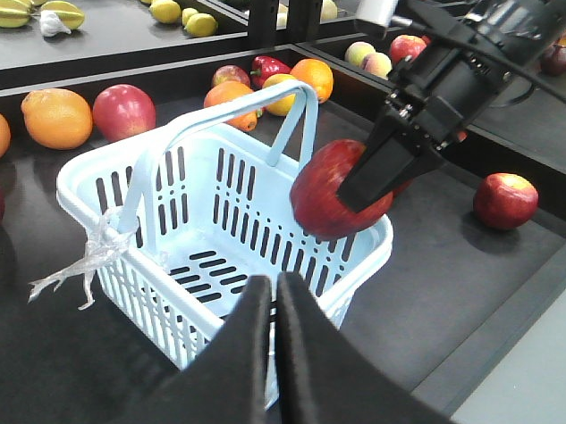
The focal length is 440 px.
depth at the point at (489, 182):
63.1 cm
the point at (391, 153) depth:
29.1 cm
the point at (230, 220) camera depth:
53.4 cm
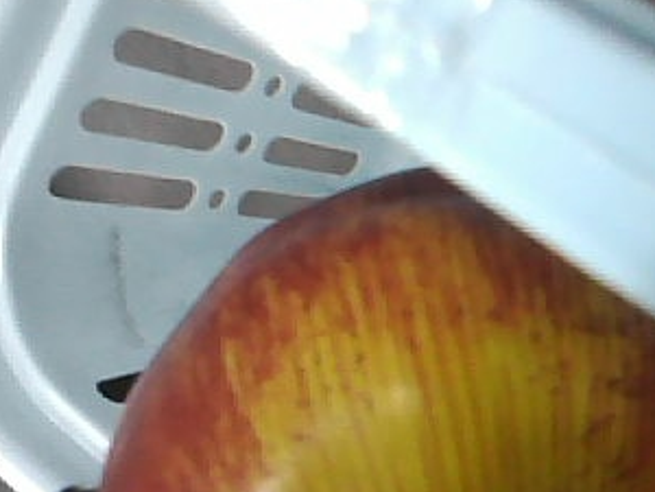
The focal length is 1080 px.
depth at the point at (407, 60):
7.3 cm
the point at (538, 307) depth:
9.0 cm
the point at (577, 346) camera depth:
8.9 cm
